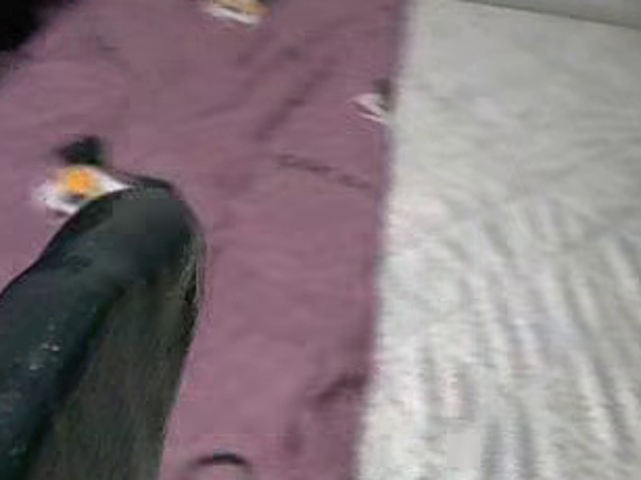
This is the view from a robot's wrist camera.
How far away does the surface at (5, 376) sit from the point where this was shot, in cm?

6.6 centimetres

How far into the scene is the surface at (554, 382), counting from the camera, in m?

0.669 metres

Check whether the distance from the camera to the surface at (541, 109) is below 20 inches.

no

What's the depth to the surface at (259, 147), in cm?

86.8 centimetres

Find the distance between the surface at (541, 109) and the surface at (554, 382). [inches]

20.1 inches

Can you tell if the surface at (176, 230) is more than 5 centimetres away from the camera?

yes

